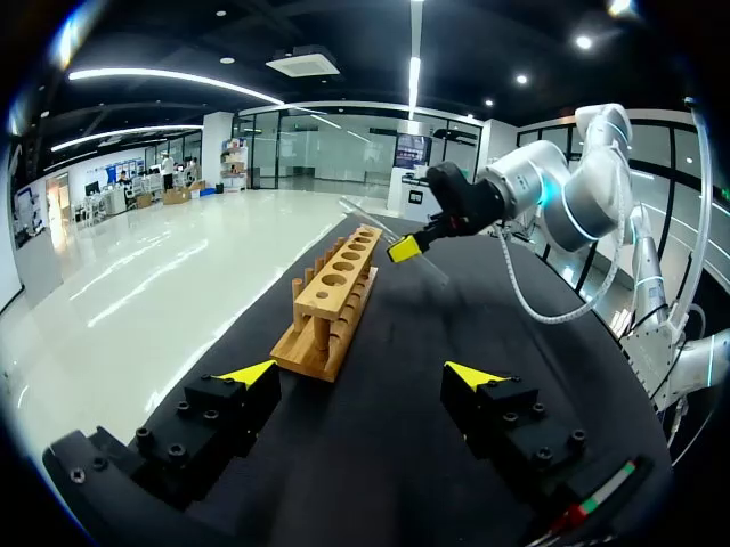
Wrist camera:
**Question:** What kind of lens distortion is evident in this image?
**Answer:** Fisheye (wide-angle) distortion

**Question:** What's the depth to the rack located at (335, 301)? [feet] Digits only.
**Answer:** 0.6

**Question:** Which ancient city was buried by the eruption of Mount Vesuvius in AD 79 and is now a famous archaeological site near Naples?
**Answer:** Pompeii

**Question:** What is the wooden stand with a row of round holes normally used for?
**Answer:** Holding test tubes upright

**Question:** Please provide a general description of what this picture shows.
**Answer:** A white robotic arm with a black gripper reaches over a dark table bearing a wooden stand, with another gripper's yellow-tipped jaws in the foreground and a bright, open office space behind.

